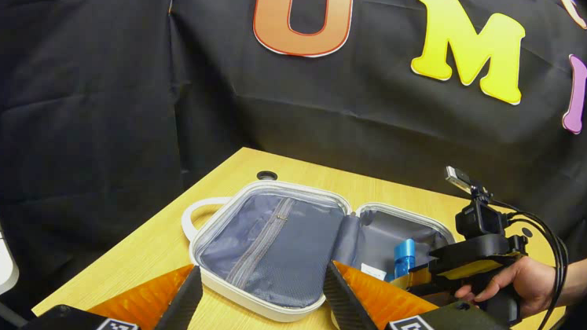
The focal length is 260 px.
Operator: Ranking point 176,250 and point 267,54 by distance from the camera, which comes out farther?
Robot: As for point 176,250 and point 267,54, the farther away is point 267,54.
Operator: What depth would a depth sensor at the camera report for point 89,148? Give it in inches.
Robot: In camera coordinates, point 89,148 has a depth of 22.1 inches.
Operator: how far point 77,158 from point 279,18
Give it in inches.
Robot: In the real scene, point 77,158 and point 279,18 are separated by 29.6 inches, point to point.
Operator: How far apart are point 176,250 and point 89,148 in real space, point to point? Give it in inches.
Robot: Measured in 3D, the distance from point 176,250 to point 89,148 is 20.5 inches.
